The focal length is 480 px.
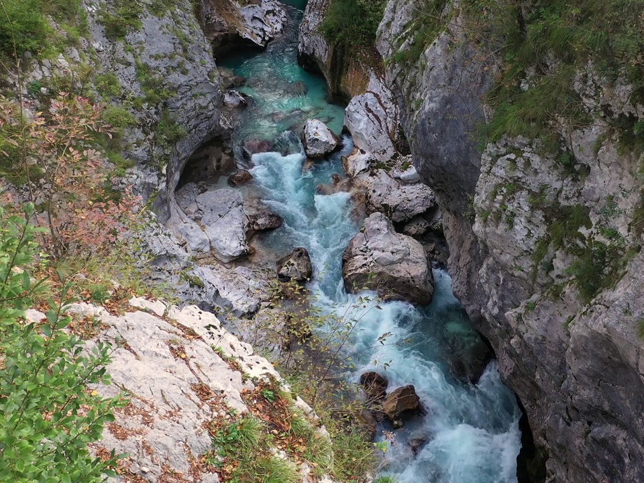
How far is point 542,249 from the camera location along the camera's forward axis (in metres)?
9.09

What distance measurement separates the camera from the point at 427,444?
11.9 meters

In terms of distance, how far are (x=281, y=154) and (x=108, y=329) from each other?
15012 mm

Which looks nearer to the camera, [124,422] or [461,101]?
[124,422]

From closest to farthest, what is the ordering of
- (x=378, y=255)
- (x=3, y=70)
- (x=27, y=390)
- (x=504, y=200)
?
1. (x=27, y=390)
2. (x=504, y=200)
3. (x=3, y=70)
4. (x=378, y=255)

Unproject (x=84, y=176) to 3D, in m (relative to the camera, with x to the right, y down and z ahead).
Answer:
(-3.66, -1.00, 7.74)

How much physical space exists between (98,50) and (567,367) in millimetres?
14207

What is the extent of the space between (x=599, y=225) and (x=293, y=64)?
21.7 metres

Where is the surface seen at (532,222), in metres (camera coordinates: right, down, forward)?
(4.20, -0.38, 9.24)

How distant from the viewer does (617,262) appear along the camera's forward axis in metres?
7.56

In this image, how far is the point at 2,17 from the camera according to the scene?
1148cm

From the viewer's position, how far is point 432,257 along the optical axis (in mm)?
16425

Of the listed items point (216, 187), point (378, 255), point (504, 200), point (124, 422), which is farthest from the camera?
point (216, 187)

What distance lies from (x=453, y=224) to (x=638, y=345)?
763 cm

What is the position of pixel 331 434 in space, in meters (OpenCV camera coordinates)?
(0.16, 3.04, 7.55)

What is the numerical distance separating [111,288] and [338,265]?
973cm

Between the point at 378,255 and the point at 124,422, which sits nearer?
the point at 124,422

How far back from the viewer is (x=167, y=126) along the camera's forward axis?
15110 mm

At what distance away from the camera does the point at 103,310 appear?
22.3 feet

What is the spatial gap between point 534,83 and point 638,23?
7.37 feet

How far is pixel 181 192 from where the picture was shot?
17512 millimetres

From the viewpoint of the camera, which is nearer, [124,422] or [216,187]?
[124,422]

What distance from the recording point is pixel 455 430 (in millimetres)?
12245
